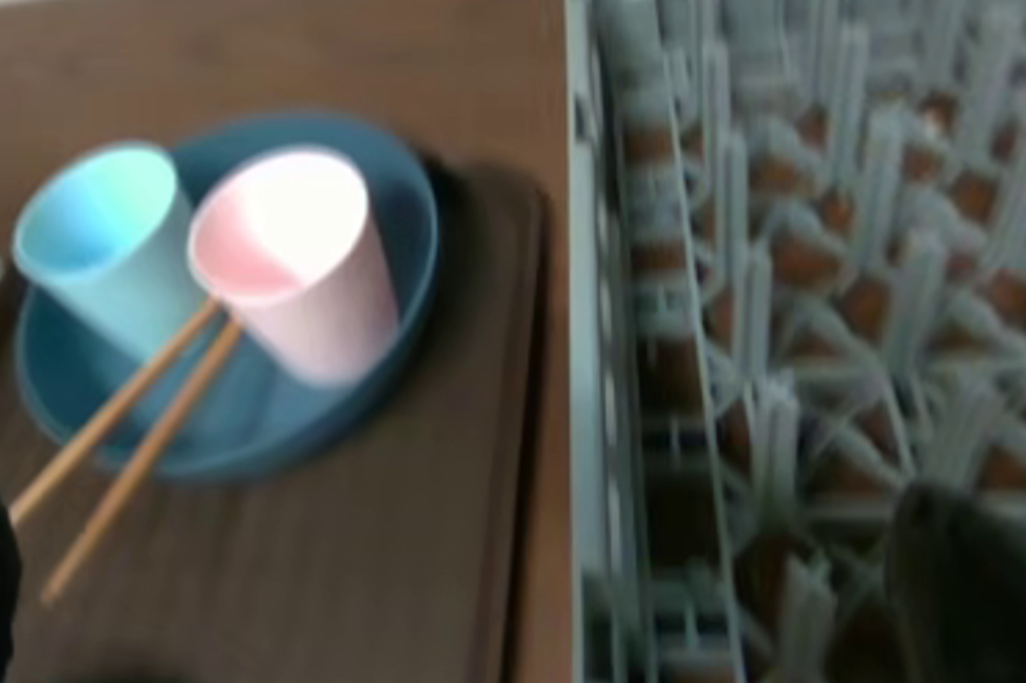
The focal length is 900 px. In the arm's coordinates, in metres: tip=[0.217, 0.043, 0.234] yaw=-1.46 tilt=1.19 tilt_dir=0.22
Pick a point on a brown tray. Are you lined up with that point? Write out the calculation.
Brown tray: at (283, 604)
Going straight down, the gripper lands: below the picture
Gap right in the picture ≈ -0.125 m
Gap up in the picture ≈ 0.089 m
Picture right, in the arm's axes = (cos(yaw), sin(yaw)) = (cos(-1.46), sin(-1.46)) = (0.111, -0.994)
Picture up, in the arm's axes = (-sin(yaw), cos(yaw)) = (0.994, 0.111)
Move = gap right × picture right + gap up × picture up = -0.125 × (0.111, -0.994) + 0.089 × (0.994, 0.111) = (0.075, 0.134) m
New position = tip + move = (0.217, 0.043) + (0.075, 0.134) = (0.292, 0.177) m
Distance to move = √(0.075² + 0.134²) = 0.154 m
Lined up (within 0.02 m)? 0.154 ≥ 0.02, so no
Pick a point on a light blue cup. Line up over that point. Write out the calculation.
Light blue cup: at (103, 197)
Going straight down, the gripper lands: below the picture
Gap right in the picture ≈ -0.201 m
Gap up in the picture ≈ 0.252 m
Picture right, in the arm's axes = (cos(yaw), sin(yaw)) = (cos(-1.46), sin(-1.46)) = (0.111, -0.994)
Picture up, in the arm's axes = (-sin(yaw), cos(yaw)) = (0.994, 0.111)
Move = gap right × picture right + gap up × picture up = -0.201 × (0.111, -0.994) + 0.252 × (0.994, 0.111) = (0.228, 0.228) m
New position = tip + move = (0.217, 0.043) + (0.228, 0.228) = (0.445, 0.271) m
Distance to move = √(0.228² + 0.228²) = 0.322 m
Lined up before the move (within 0.02 m)? 0.322 ≥ 0.02, so no
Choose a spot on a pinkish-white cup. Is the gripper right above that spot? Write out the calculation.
Pinkish-white cup: at (283, 239)
Going straight down, the gripper lands: below the picture
Gap right in the picture ≈ -0.118 m
Gap up in the picture ≈ 0.226 m
Picture right, in the arm's axes = (cos(yaw), sin(yaw)) = (cos(-1.46), sin(-1.46)) = (0.111, -0.994)
Picture up, in the arm's axes = (-sin(yaw), cos(yaw)) = (0.994, 0.111)
Move = gap right × picture right + gap up × picture up = -0.118 × (0.111, -0.994) + 0.226 × (0.994, 0.111) = (0.212, 0.142) m
New position = tip + move = (0.217, 0.043) + (0.212, 0.142) = (0.429, 0.185) m
Distance to move = √(0.212² + 0.142²) = 0.255 m
Lined up (within 0.02 m)? 0.255 ≥ 0.02, so no
